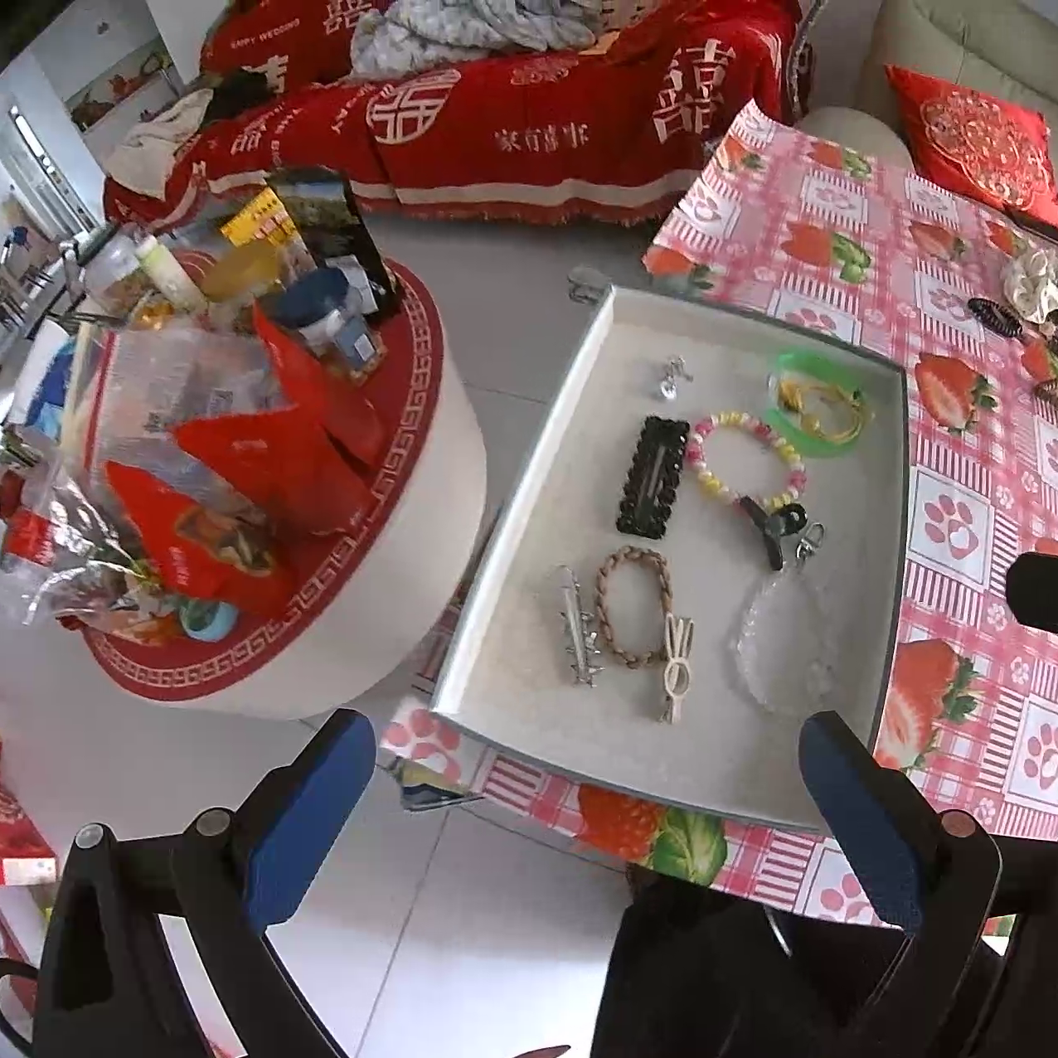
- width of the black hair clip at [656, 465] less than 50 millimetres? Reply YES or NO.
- YES.
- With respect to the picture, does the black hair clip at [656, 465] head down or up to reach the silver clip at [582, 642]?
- Down.
